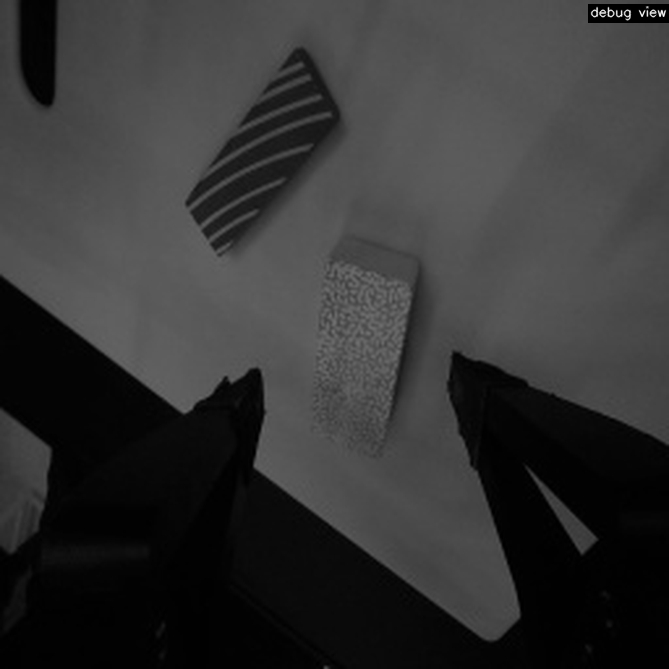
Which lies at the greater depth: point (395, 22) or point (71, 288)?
Point (71, 288).

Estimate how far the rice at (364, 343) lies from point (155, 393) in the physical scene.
About 6.4 inches.

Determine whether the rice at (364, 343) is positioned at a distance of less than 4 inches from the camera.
No.

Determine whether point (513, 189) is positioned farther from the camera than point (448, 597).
No.

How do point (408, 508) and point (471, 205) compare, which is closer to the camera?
Point (471, 205).

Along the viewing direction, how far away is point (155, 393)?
About 10.7 inches.

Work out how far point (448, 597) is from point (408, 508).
About 2.1 inches.

